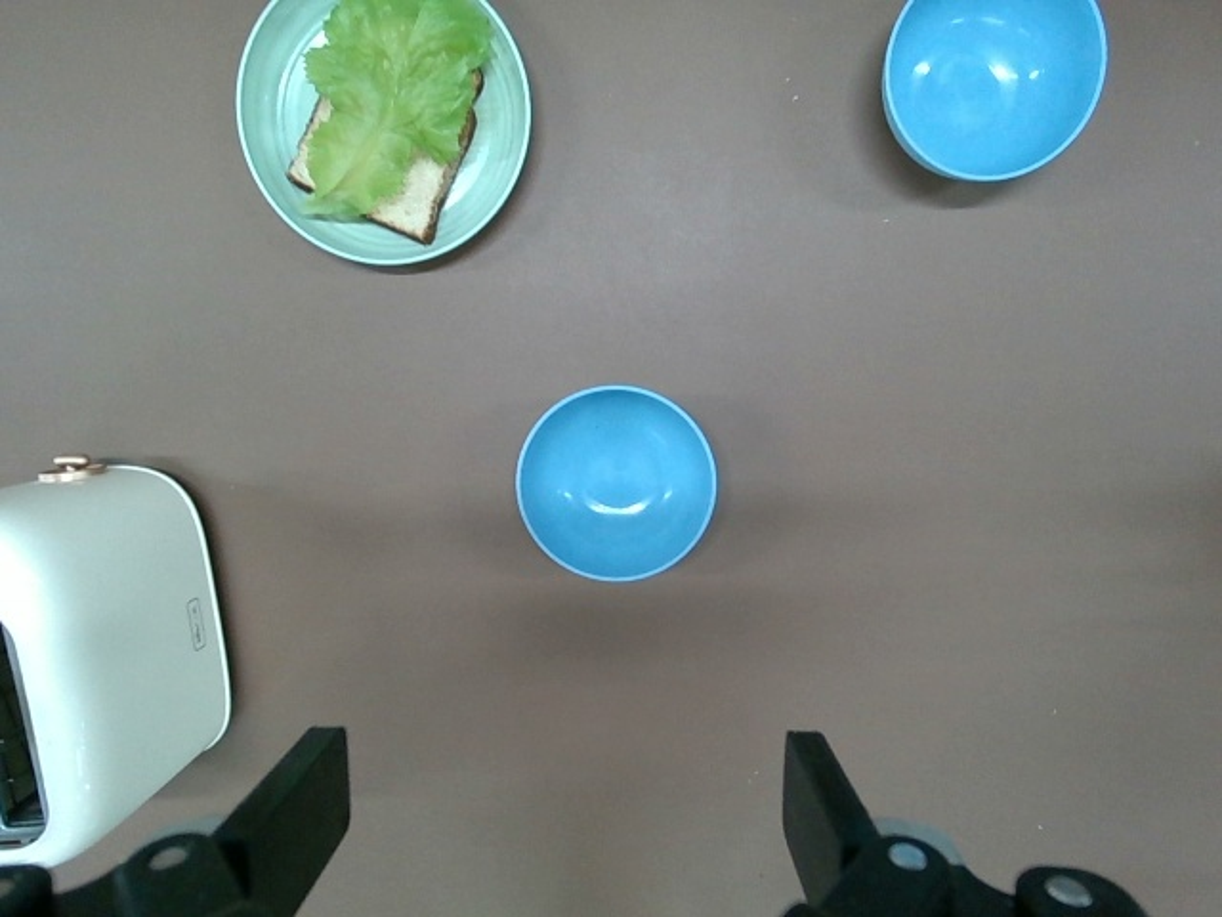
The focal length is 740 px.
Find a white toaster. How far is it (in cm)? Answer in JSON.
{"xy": [111, 663], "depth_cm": 45.3}
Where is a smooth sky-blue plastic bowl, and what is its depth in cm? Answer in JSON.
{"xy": [990, 81], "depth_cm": 49.8}
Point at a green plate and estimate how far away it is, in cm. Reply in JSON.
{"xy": [277, 96], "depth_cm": 51.6}
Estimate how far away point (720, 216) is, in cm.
52.3
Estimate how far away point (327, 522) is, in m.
0.567
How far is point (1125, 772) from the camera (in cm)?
57.4
